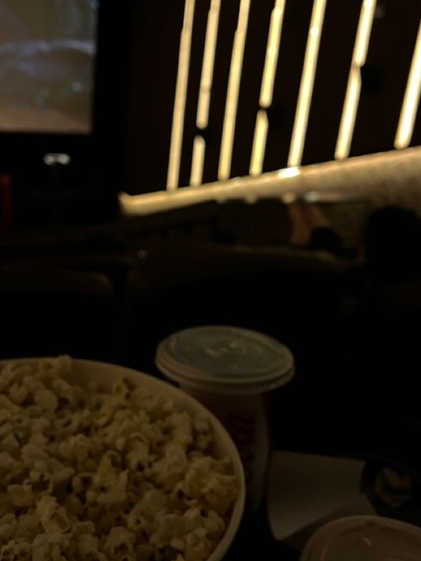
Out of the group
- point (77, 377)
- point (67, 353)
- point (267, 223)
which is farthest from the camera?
point (267, 223)

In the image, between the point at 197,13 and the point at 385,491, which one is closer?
the point at 385,491

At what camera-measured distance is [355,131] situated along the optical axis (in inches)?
126

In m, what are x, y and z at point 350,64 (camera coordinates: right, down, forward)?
(0.74, -1.14, 3.21)

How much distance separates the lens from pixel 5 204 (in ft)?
15.0

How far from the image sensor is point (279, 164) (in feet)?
12.6

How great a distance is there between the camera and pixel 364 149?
10.2ft

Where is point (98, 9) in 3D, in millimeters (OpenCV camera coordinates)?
(-889, -2147, 4808)

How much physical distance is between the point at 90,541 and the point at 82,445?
97mm

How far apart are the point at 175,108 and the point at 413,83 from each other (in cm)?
237

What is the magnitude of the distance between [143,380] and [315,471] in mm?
228

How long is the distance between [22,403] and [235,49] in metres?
3.96

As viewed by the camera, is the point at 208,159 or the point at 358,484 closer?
the point at 358,484

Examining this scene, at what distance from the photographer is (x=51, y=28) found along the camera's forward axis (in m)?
4.72

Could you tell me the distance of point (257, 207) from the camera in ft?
8.26

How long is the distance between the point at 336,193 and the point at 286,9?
142 cm

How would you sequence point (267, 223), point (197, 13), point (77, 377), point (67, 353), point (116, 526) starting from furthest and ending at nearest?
point (197, 13)
point (267, 223)
point (67, 353)
point (77, 377)
point (116, 526)

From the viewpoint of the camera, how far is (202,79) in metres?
4.52

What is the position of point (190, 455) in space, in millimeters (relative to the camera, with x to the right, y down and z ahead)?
(-18, 151, 539)

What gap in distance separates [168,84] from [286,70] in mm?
1357

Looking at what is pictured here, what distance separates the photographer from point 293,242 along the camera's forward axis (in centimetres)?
226

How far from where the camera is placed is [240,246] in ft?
3.98

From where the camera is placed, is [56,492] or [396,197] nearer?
[56,492]
